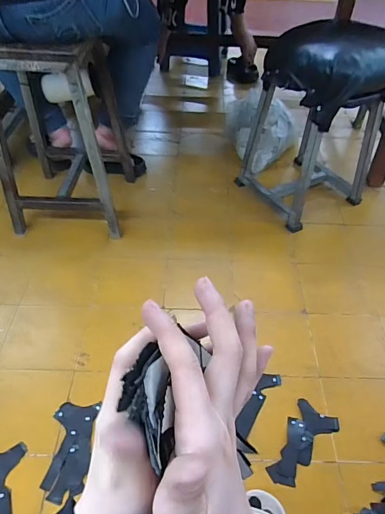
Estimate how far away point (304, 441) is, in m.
0.811
